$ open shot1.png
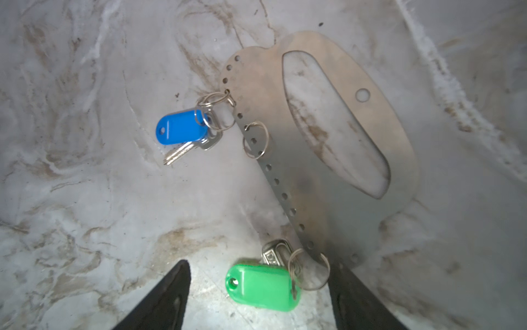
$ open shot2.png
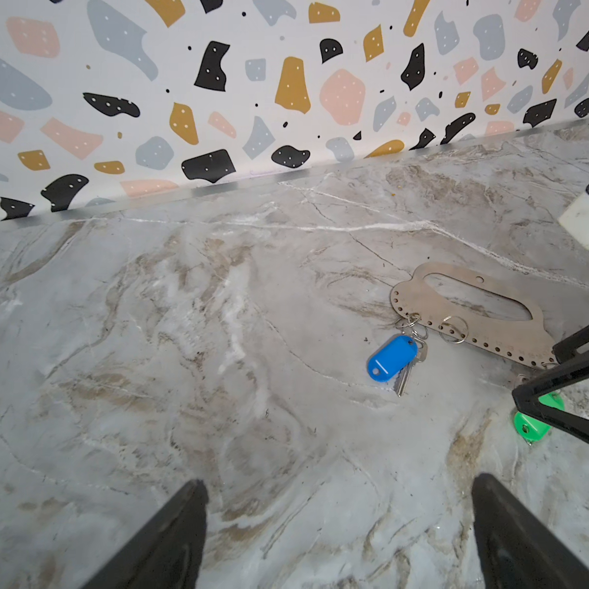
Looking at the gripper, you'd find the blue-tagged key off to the right in this shot.
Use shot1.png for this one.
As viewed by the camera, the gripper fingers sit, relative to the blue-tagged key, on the right.
